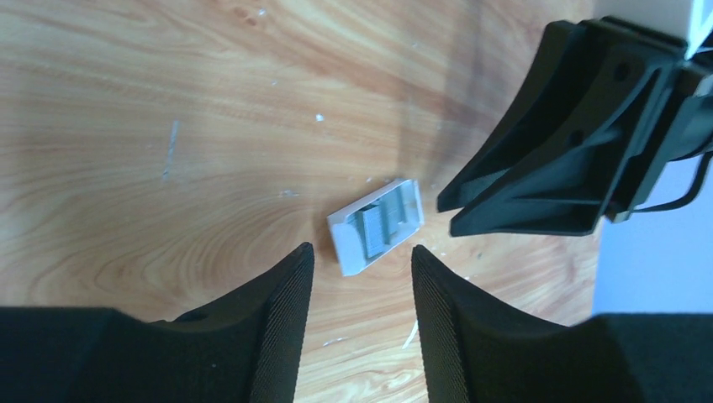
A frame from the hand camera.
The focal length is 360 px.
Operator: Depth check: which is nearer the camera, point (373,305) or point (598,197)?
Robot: It looks like point (598,197) is nearer.
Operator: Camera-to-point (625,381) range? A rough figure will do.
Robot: It's 0.03 meters away.
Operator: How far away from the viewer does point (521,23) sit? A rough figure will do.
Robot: It's roughly 0.33 meters from the lens.
